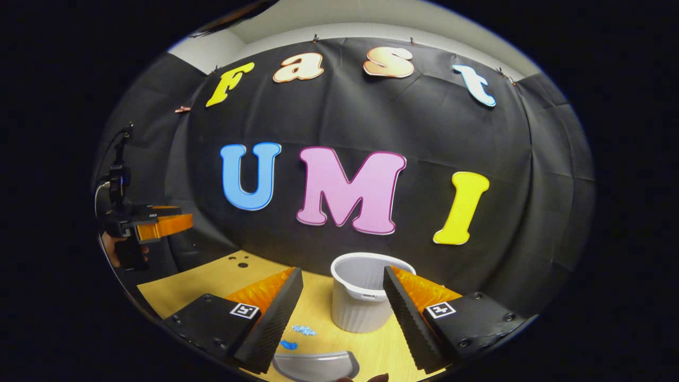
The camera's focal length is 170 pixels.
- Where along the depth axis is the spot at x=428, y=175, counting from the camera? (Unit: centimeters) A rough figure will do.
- About 43cm.
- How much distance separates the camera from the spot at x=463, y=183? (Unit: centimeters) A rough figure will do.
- 41cm or so.
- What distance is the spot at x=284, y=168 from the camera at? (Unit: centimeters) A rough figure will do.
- It's roughly 51cm from the lens.
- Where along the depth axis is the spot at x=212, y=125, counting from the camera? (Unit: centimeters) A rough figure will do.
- About 55cm.
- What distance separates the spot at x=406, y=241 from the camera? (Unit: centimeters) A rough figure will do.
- The camera is 49cm from the spot at x=406, y=241.
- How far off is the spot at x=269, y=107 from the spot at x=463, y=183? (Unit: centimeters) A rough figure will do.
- Just about 69cm.
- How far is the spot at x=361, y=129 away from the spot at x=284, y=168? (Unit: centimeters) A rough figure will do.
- I'd say 27cm.
